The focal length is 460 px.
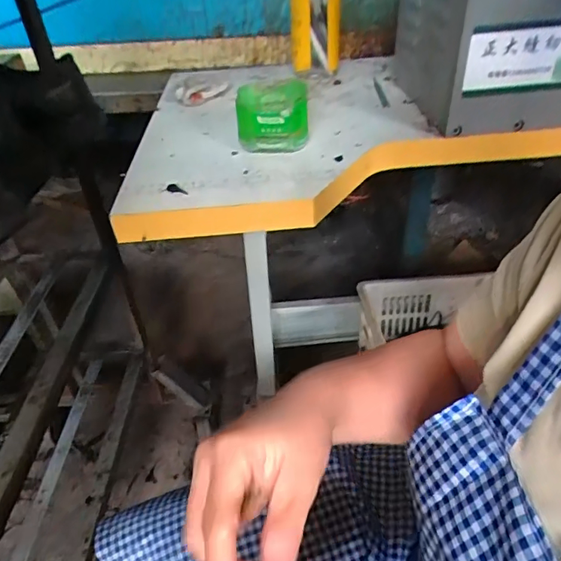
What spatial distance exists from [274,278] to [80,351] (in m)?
0.809

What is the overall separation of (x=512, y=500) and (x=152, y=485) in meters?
0.993

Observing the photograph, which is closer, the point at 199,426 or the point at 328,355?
the point at 199,426

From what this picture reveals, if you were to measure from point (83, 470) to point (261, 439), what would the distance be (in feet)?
3.366

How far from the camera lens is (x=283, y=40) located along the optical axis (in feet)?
3.320

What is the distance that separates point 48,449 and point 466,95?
1.169 meters

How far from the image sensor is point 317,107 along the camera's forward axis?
2.307ft

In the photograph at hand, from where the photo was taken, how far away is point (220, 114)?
0.773 m

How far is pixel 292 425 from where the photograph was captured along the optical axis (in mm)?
286

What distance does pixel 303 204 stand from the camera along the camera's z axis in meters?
0.510

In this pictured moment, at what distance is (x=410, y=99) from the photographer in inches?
27.33

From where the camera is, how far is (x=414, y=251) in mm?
1666

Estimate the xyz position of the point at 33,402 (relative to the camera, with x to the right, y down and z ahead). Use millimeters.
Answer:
(-303, 150, 566)

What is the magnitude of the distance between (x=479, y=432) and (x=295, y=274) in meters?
1.464

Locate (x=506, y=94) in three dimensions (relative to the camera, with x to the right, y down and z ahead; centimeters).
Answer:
(27.7, -22.7, 56.6)

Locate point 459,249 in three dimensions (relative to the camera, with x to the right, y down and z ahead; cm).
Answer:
(65.0, -11.4, 168.0)

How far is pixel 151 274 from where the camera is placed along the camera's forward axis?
1581 mm

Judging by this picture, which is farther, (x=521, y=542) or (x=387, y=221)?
(x=387, y=221)

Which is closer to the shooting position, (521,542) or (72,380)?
(521,542)

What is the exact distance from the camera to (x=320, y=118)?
675 mm

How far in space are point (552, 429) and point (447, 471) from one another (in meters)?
0.076

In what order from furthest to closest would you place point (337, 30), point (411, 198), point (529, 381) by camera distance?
point (411, 198), point (337, 30), point (529, 381)

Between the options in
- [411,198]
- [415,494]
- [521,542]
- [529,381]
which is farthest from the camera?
[411,198]
